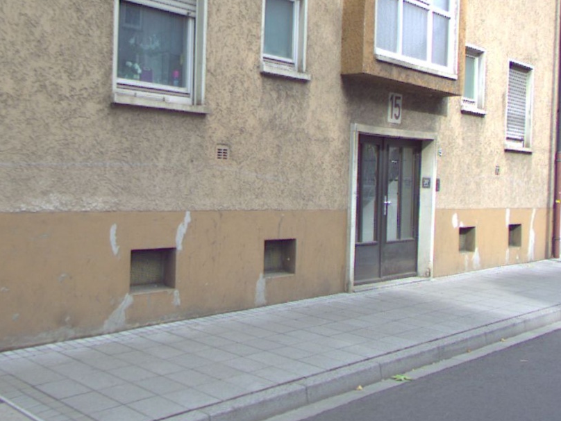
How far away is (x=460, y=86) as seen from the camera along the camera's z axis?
10.4m

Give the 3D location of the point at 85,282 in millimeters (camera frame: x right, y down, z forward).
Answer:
(-1640, 593, 5657)

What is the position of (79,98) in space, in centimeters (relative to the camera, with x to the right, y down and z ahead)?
(-166, -90, 553)

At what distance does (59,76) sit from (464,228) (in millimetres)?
7860

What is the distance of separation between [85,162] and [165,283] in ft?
5.01

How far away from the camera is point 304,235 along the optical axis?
8195mm

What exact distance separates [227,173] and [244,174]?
270 millimetres

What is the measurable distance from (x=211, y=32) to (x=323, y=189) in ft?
8.14

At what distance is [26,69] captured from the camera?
5109 millimetres

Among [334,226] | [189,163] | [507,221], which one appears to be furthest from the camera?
[507,221]

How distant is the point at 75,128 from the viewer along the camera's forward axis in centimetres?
552

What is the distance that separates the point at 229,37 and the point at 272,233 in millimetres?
2096

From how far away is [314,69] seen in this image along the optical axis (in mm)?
8216

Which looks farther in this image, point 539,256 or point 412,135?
point 539,256

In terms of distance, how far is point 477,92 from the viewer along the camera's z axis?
39.4 ft

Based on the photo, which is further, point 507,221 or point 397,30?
point 507,221

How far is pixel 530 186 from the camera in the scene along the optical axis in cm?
1354

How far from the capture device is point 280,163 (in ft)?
25.5

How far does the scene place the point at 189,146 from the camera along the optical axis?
662cm

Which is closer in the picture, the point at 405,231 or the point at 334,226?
the point at 334,226

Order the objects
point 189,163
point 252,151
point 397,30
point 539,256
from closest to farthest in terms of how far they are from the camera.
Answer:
point 189,163 < point 252,151 < point 397,30 < point 539,256

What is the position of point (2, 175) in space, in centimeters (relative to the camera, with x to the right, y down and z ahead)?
(-211, -26, 498)

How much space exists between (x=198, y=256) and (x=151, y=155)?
3.75ft
